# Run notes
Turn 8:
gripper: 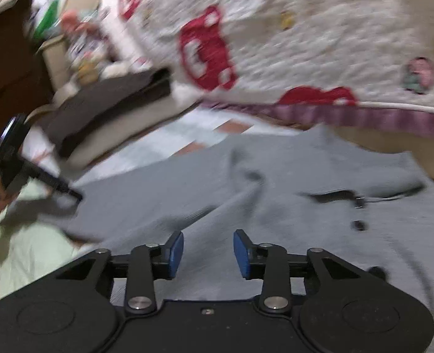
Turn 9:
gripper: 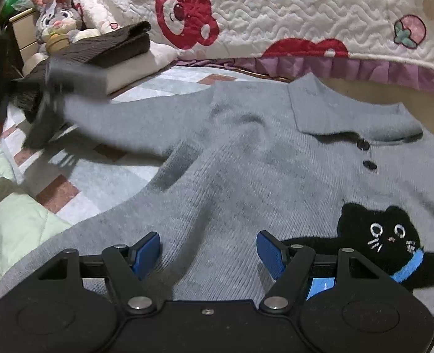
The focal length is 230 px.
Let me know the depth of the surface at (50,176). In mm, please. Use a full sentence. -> The surface at (50,176) has a depth from the camera of 289 millimeters.
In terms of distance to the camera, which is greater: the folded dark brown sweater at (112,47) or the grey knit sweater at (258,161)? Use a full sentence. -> Between the folded dark brown sweater at (112,47) and the grey knit sweater at (258,161), the one lying at greater depth is the folded dark brown sweater.
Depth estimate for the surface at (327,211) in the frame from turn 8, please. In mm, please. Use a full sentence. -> The camera is separated from the surface at (327,211) in the frame from turn 8 by 271 millimeters.
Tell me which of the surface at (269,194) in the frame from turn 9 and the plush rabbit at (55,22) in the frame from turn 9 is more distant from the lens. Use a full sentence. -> Comparing how far the surface at (269,194) in the frame from turn 9 and the plush rabbit at (55,22) in the frame from turn 9 are from the camera, the farther is the plush rabbit at (55,22) in the frame from turn 9.
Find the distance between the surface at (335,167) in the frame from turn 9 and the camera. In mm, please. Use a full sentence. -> The camera sees the surface at (335,167) in the frame from turn 9 at a depth of 234 millimeters.
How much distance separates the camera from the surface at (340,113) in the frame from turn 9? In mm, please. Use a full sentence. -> The camera is separated from the surface at (340,113) in the frame from turn 9 by 323 millimeters.
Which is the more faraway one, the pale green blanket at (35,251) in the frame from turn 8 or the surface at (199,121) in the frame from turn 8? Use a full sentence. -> When the pale green blanket at (35,251) in the frame from turn 8 and the surface at (199,121) in the frame from turn 8 are compared by camera distance, the farther is the surface at (199,121) in the frame from turn 8.
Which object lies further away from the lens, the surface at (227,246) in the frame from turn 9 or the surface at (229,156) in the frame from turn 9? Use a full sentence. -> Between the surface at (229,156) in the frame from turn 9 and the surface at (227,246) in the frame from turn 9, the one that lies farther from the camera is the surface at (229,156) in the frame from turn 9.
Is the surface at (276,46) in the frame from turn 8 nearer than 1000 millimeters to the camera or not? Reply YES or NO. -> YES
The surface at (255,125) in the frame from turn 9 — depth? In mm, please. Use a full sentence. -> The surface at (255,125) in the frame from turn 9 sits 269 millimeters from the camera.
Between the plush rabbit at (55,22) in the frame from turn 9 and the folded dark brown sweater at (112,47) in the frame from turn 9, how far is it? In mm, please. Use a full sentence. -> Going straight from the folded dark brown sweater at (112,47) in the frame from turn 9 to the plush rabbit at (55,22) in the frame from turn 9 covers 504 millimeters.
